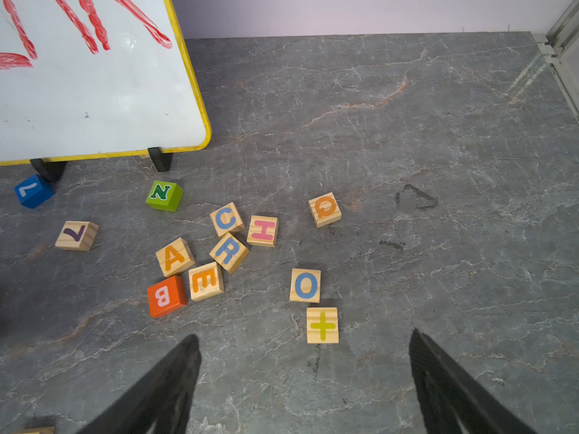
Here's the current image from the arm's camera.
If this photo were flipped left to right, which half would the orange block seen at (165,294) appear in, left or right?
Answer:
Right
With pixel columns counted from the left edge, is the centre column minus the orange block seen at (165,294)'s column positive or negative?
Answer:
Positive
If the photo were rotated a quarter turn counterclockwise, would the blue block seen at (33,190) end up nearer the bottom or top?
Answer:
Bottom
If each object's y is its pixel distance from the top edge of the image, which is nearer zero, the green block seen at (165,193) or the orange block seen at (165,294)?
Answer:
The green block
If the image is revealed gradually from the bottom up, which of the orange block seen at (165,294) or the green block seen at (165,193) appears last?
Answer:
The green block
